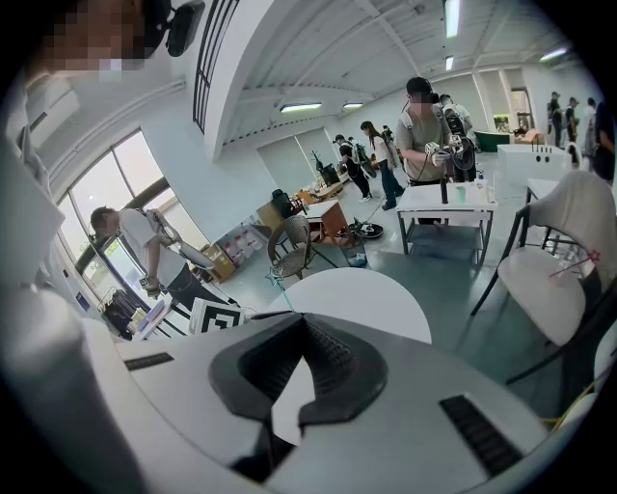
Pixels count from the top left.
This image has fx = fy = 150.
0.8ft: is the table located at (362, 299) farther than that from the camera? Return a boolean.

true

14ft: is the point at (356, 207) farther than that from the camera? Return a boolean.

false

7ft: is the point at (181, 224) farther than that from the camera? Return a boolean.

true

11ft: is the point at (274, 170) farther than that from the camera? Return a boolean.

true

